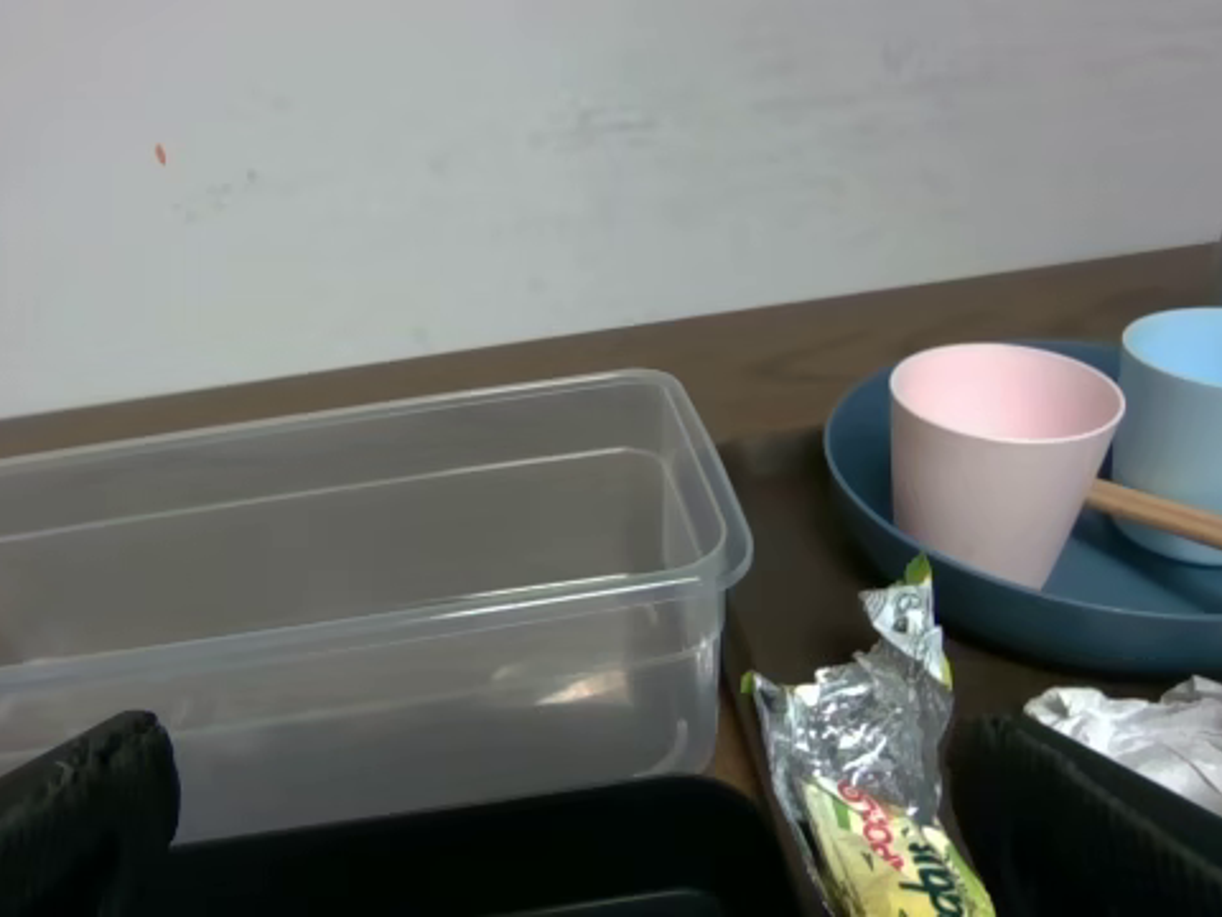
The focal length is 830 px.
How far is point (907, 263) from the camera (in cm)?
60.5
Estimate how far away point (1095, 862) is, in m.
0.072
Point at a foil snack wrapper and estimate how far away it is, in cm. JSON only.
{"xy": [854, 724], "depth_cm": 26.7}
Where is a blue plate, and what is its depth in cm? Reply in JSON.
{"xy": [1131, 612], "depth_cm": 25.0}
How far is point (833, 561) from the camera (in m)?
0.359
